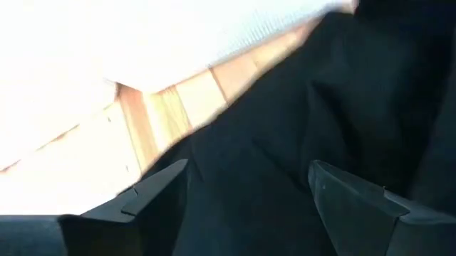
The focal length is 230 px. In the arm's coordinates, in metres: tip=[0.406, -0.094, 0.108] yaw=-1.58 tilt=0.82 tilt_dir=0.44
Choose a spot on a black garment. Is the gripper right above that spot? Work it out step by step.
Black garment: at (350, 107)
Where the gripper would land: (292, 190)
Error right in the picture ≈ 0.055 m
Error up in the picture ≈ 0.062 m
Picture right, in the arm's axes = (cos(yaw), sin(yaw)) = (cos(-1.58), sin(-1.58)) = (-0.009, -1.000)
Picture up, in the arm's axes = (-sin(yaw), cos(yaw)) = (1.000, -0.009)
Move = error right × picture right + error up × picture up = 0.055 × (-0.009, -1.000) + 0.062 × (1.000, -0.009) = (0.062, -0.056) m
New position = tip + move = (0.406, -0.094) + (0.062, -0.056) = (0.468, -0.150) m
Length of the move = √(0.062² + (-0.056)²) = 0.084 m
Lined up (within 0.02 m)? 0.084 ≥ 0.02, so no
